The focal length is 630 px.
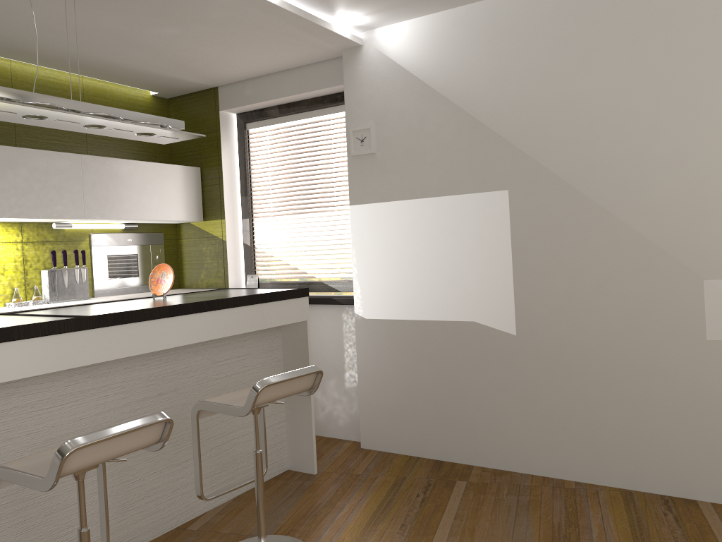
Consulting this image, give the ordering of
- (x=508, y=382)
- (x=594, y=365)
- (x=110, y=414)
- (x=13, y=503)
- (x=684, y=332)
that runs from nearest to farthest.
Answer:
(x=13, y=503) < (x=110, y=414) < (x=684, y=332) < (x=594, y=365) < (x=508, y=382)

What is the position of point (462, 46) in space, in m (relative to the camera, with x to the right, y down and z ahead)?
(0.60, -1.33, 3.70)

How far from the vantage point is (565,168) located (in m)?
3.43

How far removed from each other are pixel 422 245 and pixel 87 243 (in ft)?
8.05

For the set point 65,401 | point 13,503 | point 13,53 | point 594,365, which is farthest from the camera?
point 13,53

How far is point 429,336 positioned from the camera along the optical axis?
12.9ft

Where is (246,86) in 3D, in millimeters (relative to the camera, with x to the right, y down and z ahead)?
(-871, -1401, 4753)

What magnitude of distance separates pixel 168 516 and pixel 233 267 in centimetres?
229

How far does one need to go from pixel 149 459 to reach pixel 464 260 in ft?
6.74

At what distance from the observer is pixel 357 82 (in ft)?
13.5

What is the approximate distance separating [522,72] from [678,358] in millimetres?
1745

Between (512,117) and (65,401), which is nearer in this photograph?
(65,401)

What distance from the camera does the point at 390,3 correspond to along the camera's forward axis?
3606 mm

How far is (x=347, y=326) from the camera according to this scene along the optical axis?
4.38 meters

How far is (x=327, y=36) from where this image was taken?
12.6 ft

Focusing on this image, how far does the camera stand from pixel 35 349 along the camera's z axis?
233 centimetres

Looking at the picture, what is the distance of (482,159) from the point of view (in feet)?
12.1

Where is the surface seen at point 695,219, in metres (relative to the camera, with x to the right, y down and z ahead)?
(1.66, -0.26, 3.11)

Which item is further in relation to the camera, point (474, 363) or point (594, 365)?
point (474, 363)

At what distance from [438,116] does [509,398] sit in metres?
1.74

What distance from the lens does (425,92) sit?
3.84 m

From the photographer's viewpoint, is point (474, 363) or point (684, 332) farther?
point (474, 363)

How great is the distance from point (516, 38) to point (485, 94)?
34 cm
